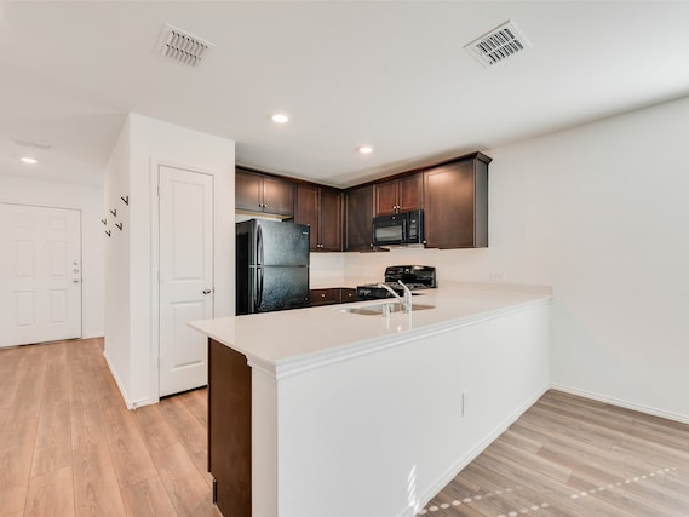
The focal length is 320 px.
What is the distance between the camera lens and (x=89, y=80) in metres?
2.10

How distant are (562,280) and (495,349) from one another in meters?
1.30

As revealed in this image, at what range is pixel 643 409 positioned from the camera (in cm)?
256

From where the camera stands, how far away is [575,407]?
266 centimetres

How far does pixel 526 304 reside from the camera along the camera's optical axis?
2530 millimetres

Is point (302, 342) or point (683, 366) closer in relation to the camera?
point (302, 342)

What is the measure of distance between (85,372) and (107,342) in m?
0.46

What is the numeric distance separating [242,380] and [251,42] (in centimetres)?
172

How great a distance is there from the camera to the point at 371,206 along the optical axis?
435 cm

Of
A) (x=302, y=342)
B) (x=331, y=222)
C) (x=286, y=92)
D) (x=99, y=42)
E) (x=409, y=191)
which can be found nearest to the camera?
(x=302, y=342)

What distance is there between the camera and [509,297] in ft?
9.31

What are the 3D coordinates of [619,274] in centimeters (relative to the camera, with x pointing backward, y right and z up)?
(-267, 224, -13)

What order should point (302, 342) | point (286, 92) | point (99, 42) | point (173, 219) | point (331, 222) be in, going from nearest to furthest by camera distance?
point (302, 342)
point (99, 42)
point (286, 92)
point (173, 219)
point (331, 222)

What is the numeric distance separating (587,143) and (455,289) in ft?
5.92

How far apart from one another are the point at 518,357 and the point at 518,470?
866mm

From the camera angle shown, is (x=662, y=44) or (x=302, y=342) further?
(x=662, y=44)

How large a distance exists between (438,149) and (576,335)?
2.20 metres

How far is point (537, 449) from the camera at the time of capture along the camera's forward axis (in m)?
2.05

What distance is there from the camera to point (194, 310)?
2.92 metres

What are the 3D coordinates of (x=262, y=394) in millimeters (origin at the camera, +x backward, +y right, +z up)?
(-1105, -281, -463)

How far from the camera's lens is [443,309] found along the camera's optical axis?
82.1 inches

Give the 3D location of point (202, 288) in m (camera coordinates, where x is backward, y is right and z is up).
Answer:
(-2.97, -1.30, -0.28)

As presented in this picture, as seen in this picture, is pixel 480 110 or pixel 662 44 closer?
pixel 662 44
